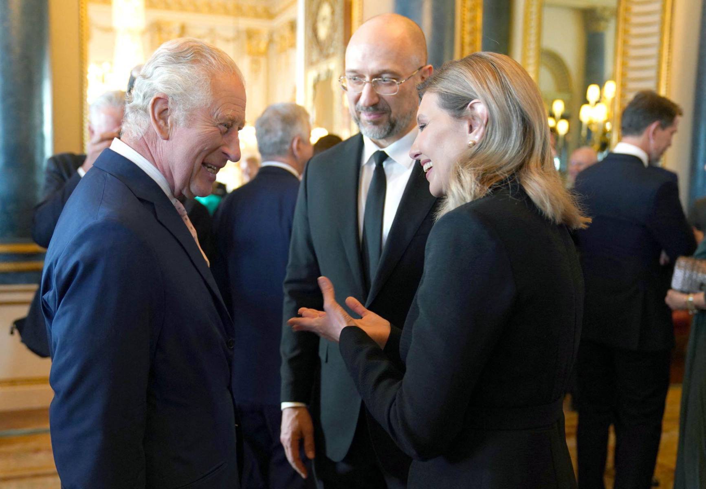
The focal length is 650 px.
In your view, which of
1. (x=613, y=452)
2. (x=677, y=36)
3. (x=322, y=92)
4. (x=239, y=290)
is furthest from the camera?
(x=322, y=92)

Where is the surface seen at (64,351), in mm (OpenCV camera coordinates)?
(-505, 188, 1137)

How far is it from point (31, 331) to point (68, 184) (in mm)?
711

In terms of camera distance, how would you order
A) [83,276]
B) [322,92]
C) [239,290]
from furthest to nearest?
[322,92] > [239,290] > [83,276]

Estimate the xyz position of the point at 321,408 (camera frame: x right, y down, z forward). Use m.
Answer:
(-0.10, 0.50, 1.96)

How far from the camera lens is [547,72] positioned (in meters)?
6.79

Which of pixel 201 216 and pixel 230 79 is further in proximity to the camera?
pixel 201 216

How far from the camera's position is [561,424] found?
4.44ft

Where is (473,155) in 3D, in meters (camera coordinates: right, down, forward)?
(0.24, -0.18, 1.29)

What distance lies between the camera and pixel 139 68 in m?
1.69

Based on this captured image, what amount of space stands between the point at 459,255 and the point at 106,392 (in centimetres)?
66

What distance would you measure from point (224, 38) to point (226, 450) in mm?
13667

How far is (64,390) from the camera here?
3.73 feet

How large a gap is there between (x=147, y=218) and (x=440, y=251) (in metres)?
0.56

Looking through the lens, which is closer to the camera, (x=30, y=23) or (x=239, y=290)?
(x=239, y=290)

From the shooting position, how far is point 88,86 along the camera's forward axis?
5004 mm

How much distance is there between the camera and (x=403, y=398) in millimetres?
1212

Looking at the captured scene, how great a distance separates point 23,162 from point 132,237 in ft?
12.0

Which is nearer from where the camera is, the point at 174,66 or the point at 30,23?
the point at 174,66

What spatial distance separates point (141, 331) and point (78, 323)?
4.2 inches

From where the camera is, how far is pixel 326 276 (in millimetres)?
1901

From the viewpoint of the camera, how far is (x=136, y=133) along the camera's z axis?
4.50 ft

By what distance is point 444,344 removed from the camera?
1.14 meters
